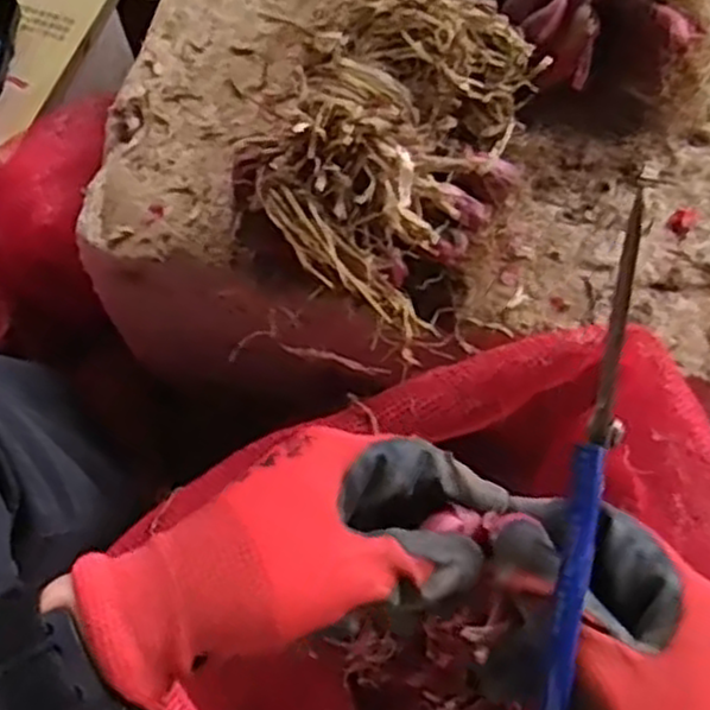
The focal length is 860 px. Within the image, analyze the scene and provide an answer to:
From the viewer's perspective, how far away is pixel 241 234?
0.530 meters

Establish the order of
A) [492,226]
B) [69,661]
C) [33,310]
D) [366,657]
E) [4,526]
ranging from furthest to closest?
[33,310] → [366,657] → [492,226] → [4,526] → [69,661]

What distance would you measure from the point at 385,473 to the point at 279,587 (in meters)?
0.061

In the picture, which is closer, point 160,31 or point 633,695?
point 633,695

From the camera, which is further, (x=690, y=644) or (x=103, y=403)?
(x=103, y=403)

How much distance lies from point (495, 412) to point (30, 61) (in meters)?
0.552

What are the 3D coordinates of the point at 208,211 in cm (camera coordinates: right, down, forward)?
(-9.8, -9.5, 56.7)

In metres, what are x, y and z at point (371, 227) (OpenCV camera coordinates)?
(0.009, -0.073, 0.491)

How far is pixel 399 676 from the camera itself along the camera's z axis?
0.604m

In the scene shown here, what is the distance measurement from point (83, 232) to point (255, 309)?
0.426ft

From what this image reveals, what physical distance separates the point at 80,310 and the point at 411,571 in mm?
512

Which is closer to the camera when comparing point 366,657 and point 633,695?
point 633,695

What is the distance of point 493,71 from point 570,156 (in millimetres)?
89

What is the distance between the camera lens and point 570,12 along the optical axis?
1.771ft

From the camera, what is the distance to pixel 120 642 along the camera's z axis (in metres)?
0.270

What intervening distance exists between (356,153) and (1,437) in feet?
0.787

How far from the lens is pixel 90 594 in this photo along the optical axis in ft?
0.900

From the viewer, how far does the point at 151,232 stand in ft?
1.860

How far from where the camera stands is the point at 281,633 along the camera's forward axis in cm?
28.2

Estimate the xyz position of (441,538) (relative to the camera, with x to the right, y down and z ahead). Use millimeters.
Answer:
(32, 68, 327)

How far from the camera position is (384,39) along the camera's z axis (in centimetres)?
48.7

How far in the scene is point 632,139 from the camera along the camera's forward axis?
0.580m

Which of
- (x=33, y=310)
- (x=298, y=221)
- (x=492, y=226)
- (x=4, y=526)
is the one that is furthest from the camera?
(x=33, y=310)
